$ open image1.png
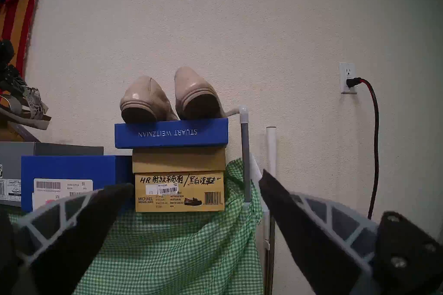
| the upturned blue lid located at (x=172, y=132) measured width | 37 mm |
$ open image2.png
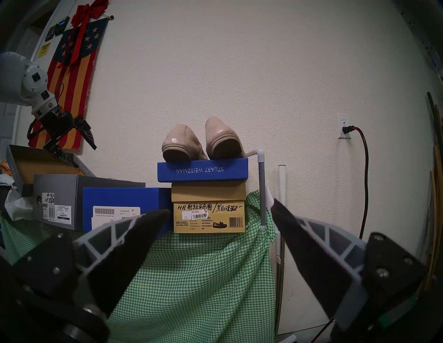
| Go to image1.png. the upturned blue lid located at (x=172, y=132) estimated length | 167 mm |
